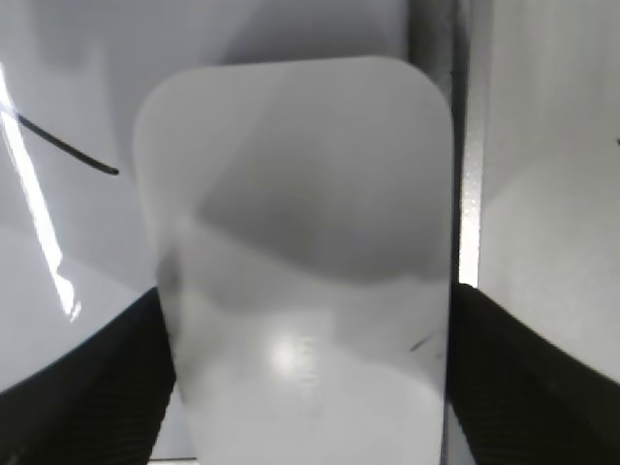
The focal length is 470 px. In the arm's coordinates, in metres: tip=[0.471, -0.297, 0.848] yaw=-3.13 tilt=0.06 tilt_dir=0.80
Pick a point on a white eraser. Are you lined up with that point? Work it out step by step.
White eraser: at (300, 194)
Where the gripper would land: (307, 314)
Error right in the picture ≈ -0.002 m
Error up in the picture ≈ 0.039 m
Picture right, in the arm's axes = (cos(yaw), sin(yaw)) = (cos(-3.13), sin(-3.13)) = (-1.000, -0.012)
Picture up, in the arm's axes = (-sin(yaw), cos(yaw)) = (0.012, -1.000)
Move = error right × picture right + error up × picture up = -0.002 × (-1.000, -0.012) + 0.039 × (0.012, -1.000) = (0.002, -0.039) m
Target = tip + move = (0.471, -0.297) + (0.002, -0.039) = (0.473, -0.336) m
Distance to move = √(0.002² + (-0.039)²) = 0.039 m
Lined up (within 0.02 m)? 0.039 ≥ 0.02, so no
